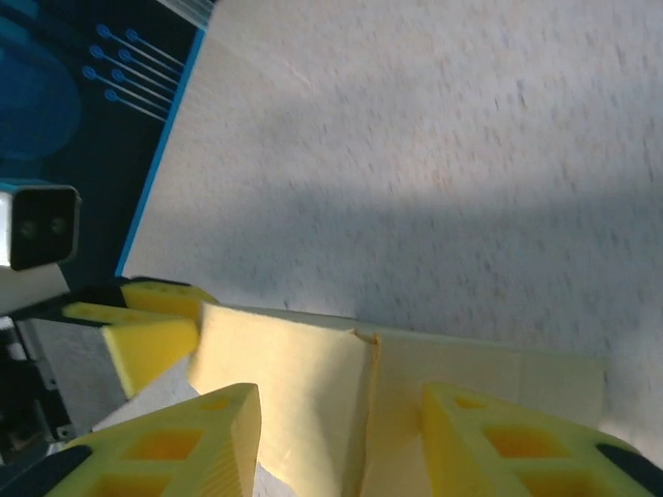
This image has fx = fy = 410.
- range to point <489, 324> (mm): 204
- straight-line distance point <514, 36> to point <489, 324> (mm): 170
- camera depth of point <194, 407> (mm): 78
